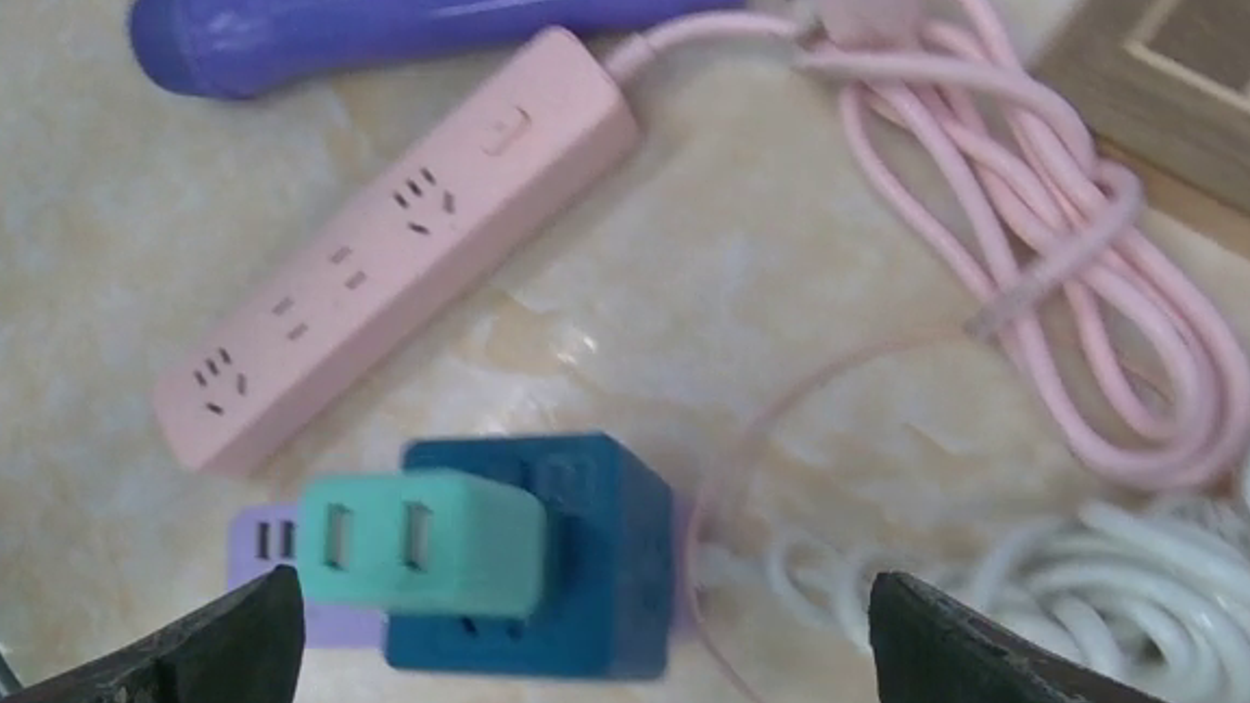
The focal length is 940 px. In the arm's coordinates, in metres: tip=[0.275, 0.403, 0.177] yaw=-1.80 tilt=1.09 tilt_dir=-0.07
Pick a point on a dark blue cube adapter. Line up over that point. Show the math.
Dark blue cube adapter: pixel (558, 565)
Where the gripper would land: (732, 625)
Offset right in the picture ≈ -0.026 m
Offset up in the picture ≈ 0.010 m
Picture right, in the arm's axes = (cos(yaw), sin(yaw)) = (cos(-1.80), sin(-1.80)) = (-0.227, -0.974)
Picture up, in the arm's axes = (-sin(yaw), cos(yaw)) = (0.974, -0.227)
Move = offset right * picture right + offset up * picture up = -0.026 * (-0.227, -0.974) + 0.010 * (0.974, -0.227) = (0.016, 0.023) m
New position = tip + move = (0.275, 0.403) + (0.016, 0.023) = (0.291, 0.426) m
Distance to move = sqrt(0.016^2 + 0.023^2) = 0.028 m
Lined up before the move (within 0.02 m)? 0.028 >= 0.02, so no
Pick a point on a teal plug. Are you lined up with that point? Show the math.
Teal plug: pixel (417, 547)
Where the gripper would land: (732, 625)
Offset right in the picture ≈ -0.041 m
Offset up in the picture ≈ 0.011 m
Picture right, in the arm's axes = (cos(yaw), sin(yaw)) = (cos(-1.80), sin(-1.80)) = (-0.227, -0.974)
Picture up, in the arm's axes = (-sin(yaw), cos(yaw)) = (0.974, -0.227)
Move = offset right * picture right + offset up * picture up = -0.041 * (-0.227, -0.974) + 0.011 * (0.974, -0.227) = (0.020, 0.037) m
New position = tip + move = (0.275, 0.403) + (0.020, 0.037) = (0.295, 0.440) m
Distance to move = sqrt(0.020^2 + 0.037^2) = 0.042 m
Lined up (within 0.02 m)? 0.042 >= 0.02, so no
